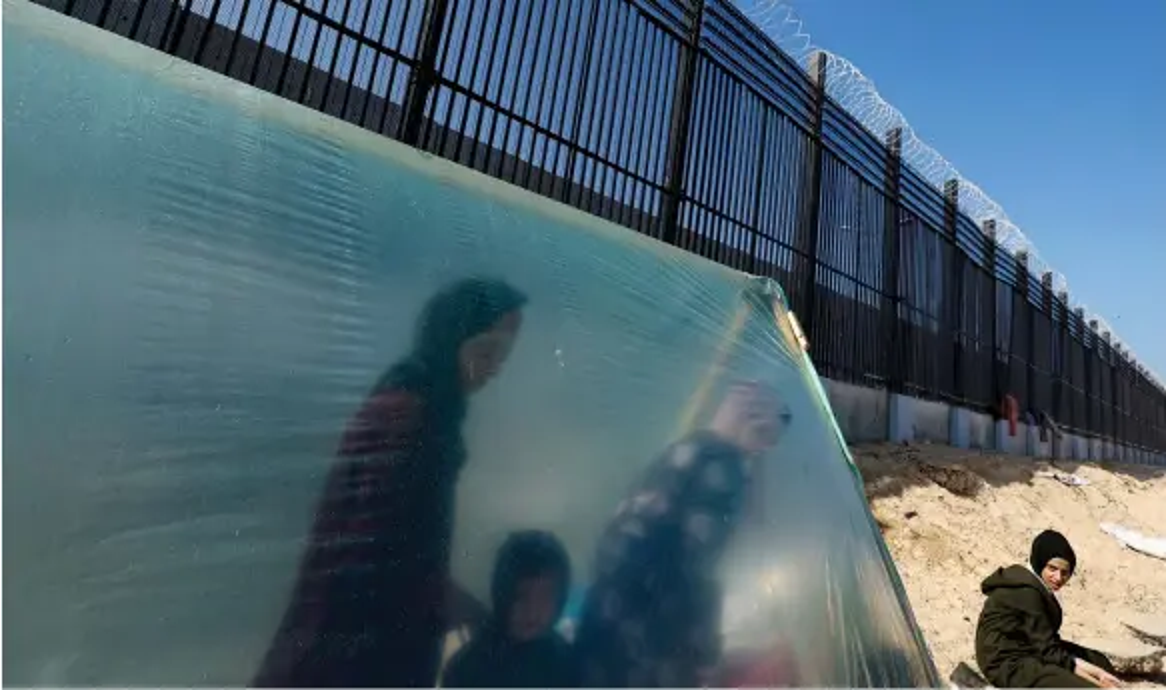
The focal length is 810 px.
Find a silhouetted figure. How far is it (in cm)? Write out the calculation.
Position in the image: (395, 509)
Endpoints: (331, 685), (479, 281)
Apparent size = sqrt((479 - 331)^2 + (685 - 281)^2) = 430 px
Actual size ≈ 126.0 cm
Distance from the camera = focal length * actual size / apparent size = 810 * 126.0 / 430 = 237.3 cm
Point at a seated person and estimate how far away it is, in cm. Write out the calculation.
Position in the image: (1035, 625)
Endpoints: (1037, 537), (1047, 687)
Apparent size = sqrt((1047 - 1037)^2 + (687 - 537)^2) = 150 px
Actual size ≈ 75.8 cm
Distance from the camera = focal length * actual size / apparent size = 810 * 75.8 / 150 = 409.3 cm
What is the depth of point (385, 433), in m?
2.448
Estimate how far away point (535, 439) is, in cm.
275.1
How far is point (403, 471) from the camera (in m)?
2.434
